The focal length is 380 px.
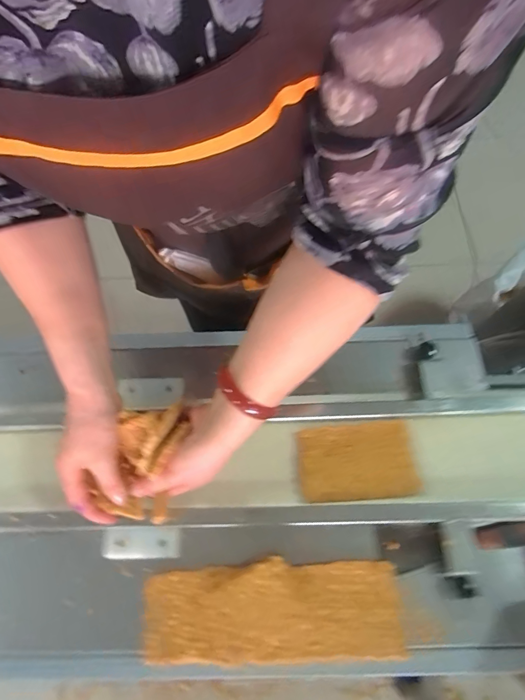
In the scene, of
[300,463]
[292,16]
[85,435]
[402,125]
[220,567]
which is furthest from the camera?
[300,463]

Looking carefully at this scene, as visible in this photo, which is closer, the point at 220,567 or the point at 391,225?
the point at 391,225

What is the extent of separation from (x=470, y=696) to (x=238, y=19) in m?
1.30

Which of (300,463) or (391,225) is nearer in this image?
(391,225)

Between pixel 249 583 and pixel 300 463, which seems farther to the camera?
pixel 300 463

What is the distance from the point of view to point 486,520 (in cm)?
42.5

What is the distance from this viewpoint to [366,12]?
5.87 inches

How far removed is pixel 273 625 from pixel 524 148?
1823mm

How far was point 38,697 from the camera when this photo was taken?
95.3 cm

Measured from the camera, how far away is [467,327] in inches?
20.48

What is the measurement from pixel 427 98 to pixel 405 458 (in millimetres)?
382

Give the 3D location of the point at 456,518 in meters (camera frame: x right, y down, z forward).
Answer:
(0.214, 0.185, 0.422)

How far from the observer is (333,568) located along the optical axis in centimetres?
41.6

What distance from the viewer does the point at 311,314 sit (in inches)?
11.75

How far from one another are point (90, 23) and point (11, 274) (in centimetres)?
27.2

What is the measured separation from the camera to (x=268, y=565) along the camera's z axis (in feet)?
1.32

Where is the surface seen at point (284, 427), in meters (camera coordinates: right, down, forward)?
(0.027, 0.097, 0.479)

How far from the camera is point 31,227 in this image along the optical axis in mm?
352

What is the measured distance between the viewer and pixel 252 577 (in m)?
0.40

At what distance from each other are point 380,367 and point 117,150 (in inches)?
16.04

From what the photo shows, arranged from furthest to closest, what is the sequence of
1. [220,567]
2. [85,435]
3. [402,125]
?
[220,567], [85,435], [402,125]

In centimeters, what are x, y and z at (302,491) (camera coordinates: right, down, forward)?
(4.6, 16.5, 44.8)

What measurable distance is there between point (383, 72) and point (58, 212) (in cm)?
31.8
